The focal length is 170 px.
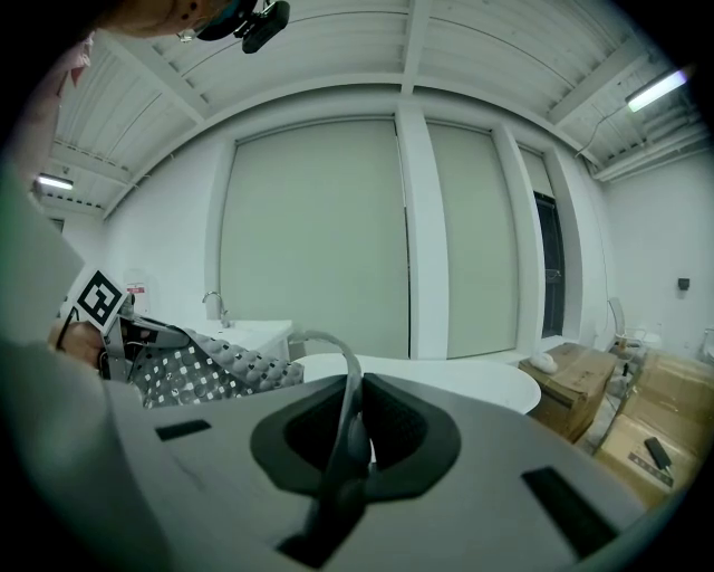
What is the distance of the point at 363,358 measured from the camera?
1003 mm

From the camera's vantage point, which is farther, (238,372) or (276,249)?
(276,249)

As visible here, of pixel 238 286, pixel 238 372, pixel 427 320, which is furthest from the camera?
pixel 238 286

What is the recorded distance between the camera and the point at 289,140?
1173 millimetres

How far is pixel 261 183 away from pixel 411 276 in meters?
1.447

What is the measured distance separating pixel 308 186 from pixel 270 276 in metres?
0.767

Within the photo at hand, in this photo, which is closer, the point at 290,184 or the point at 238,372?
the point at 238,372

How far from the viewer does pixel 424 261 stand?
3.357 feet

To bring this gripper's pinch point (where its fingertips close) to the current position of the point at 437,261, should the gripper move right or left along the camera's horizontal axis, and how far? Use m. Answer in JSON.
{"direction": "right", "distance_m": 0.513}

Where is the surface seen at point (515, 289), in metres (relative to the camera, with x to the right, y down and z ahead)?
(1.357, 0.005, 1.151)

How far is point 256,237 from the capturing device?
1200mm

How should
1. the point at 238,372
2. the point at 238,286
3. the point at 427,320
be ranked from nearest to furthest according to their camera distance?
the point at 238,372 → the point at 427,320 → the point at 238,286

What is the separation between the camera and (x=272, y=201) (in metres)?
1.190

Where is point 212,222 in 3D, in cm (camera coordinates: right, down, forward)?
(-123.8, -56.2, 111.1)

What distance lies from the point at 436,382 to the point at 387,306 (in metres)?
0.601

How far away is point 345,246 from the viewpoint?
118.8cm

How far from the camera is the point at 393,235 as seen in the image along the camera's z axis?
1.182 meters

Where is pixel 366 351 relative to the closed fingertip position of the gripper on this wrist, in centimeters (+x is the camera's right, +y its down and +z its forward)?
(6.3, 40.8, 110.6)

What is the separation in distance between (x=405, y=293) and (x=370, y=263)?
331 mm

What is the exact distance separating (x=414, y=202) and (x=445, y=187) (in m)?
0.421

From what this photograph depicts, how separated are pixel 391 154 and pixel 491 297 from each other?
1420 mm

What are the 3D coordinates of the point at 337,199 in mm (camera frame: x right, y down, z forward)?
(-161, -676, 1178)

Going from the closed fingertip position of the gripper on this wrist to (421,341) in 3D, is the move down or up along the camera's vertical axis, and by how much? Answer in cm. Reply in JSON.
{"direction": "down", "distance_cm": 28.6}

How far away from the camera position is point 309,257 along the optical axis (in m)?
1.194

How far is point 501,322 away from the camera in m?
1.163

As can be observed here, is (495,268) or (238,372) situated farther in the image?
(495,268)

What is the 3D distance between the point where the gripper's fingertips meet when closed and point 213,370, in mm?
328
